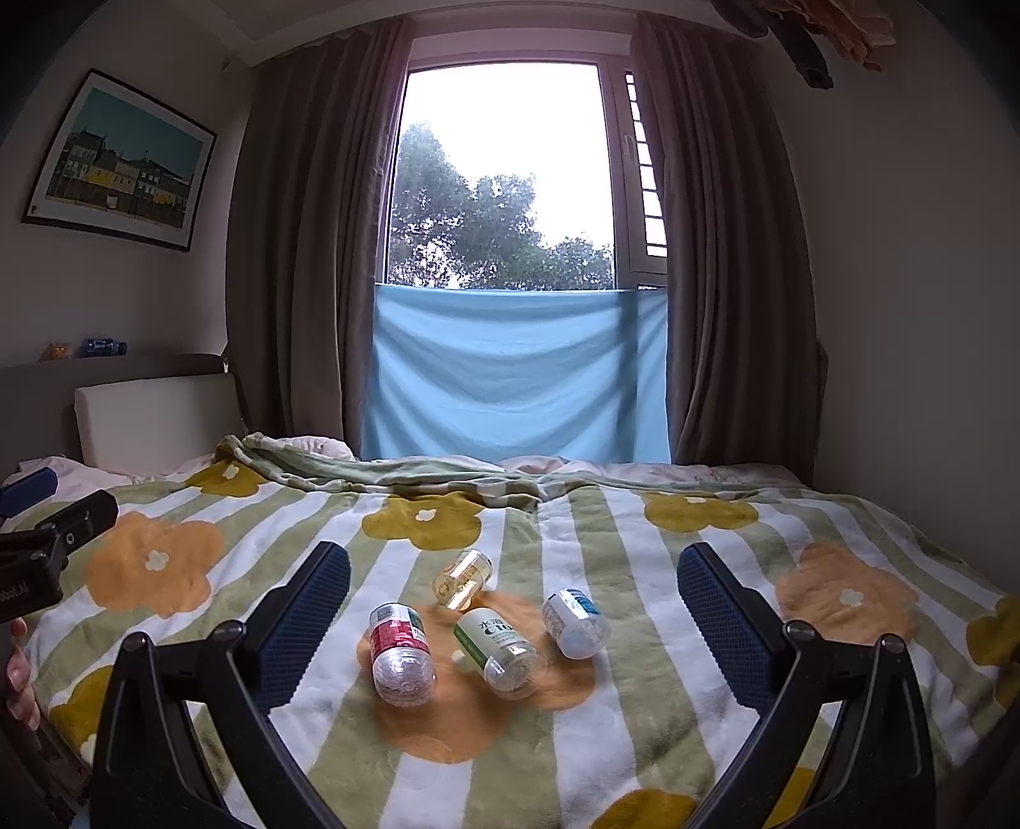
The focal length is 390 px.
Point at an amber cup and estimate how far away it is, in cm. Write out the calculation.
Location: (463, 577)
Edge pixels: (445, 567), (478, 592)
Apparent size = sqrt((478 - 445)^2 + (592 - 567)^2) = 41 px
Actual size: about 5.6 cm
Depth = focal length * actual size / apparent size = 390 * 5.6 / 41 = 53.3 cm
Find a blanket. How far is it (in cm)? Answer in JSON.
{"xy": [637, 733], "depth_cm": 27.1}
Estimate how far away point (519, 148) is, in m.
1.225
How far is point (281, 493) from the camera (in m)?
0.795
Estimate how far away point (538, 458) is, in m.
1.125
